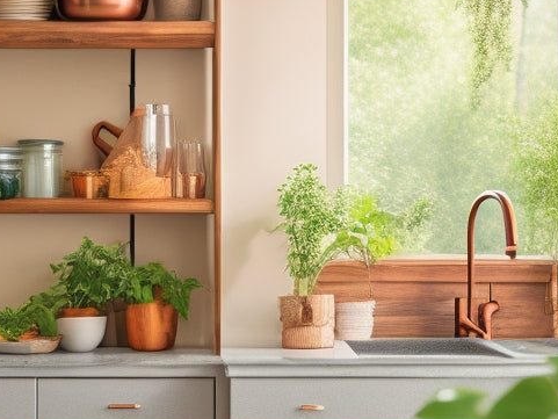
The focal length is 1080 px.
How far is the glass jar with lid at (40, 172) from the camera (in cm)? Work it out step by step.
Endpoints: (40, 139), (40, 198)
True size ~ 19.7 cm
Size in pixels = 198 - 139 = 59 px
Distance = focal length * true size / size in pixels = 1080 * 19.7 / 59 = 360.6 cm
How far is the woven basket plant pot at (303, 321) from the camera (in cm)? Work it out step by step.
Endpoints: (280, 320), (335, 320)
True size ~ 17.7 cm
Size in pixels = 335 - 280 = 55 px
Distance = focal length * true size / size in pixels = 1080 * 17.7 / 55 = 347.6 cm
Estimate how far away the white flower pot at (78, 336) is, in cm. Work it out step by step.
Endpoints: (58, 332), (105, 332)
True size ~ 15.1 cm
Size in pixels = 105 - 58 = 47 px
Distance = focal length * true size / size in pixels = 1080 * 15.1 / 47 = 347.0 cm
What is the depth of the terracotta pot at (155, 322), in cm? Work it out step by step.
Endpoints: (125, 325), (177, 325)
True size ~ 17.0 cm
Size in pixels = 177 - 125 = 52 px
Distance = focal length * true size / size in pixels = 1080 * 17.0 / 52 = 353.1 cm
